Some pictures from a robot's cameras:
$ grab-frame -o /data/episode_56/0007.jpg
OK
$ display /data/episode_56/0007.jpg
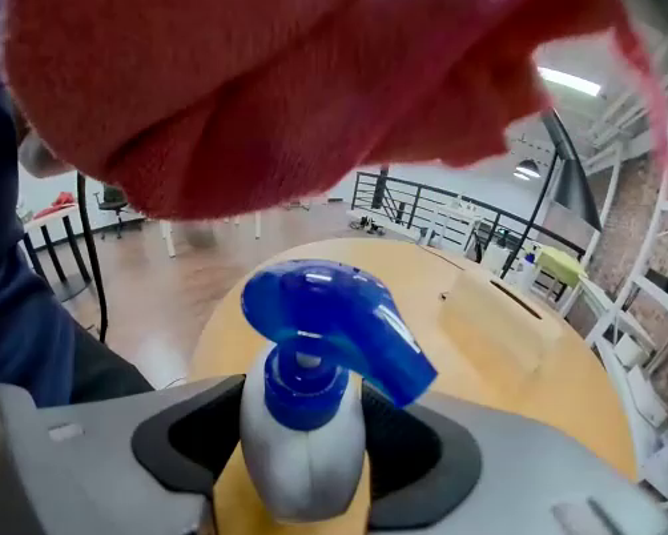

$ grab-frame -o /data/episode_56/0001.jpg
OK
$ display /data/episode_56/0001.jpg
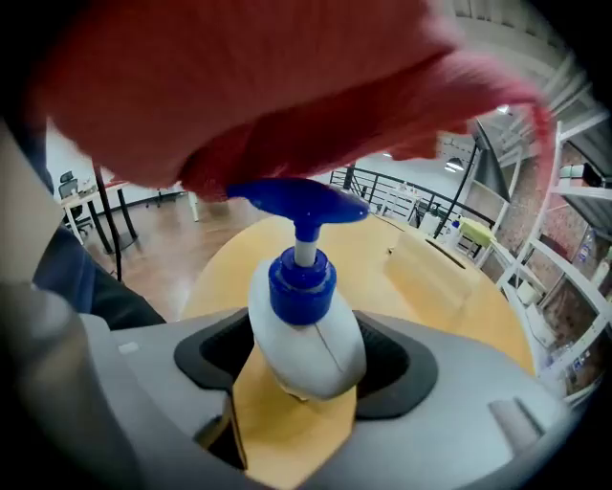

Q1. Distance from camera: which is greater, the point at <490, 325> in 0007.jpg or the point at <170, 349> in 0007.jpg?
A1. the point at <170, 349> in 0007.jpg

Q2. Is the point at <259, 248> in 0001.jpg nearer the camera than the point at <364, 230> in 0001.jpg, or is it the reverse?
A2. the point at <259, 248> in 0001.jpg

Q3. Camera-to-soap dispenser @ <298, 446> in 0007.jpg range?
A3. about 7.0 centimetres

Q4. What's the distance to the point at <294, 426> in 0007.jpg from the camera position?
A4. about 7.3 centimetres

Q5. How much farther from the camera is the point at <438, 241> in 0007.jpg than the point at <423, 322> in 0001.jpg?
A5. 290.2 centimetres

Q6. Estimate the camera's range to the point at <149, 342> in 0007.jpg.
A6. about 93.5 centimetres

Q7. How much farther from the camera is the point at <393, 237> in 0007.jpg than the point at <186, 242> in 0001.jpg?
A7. 183.7 centimetres

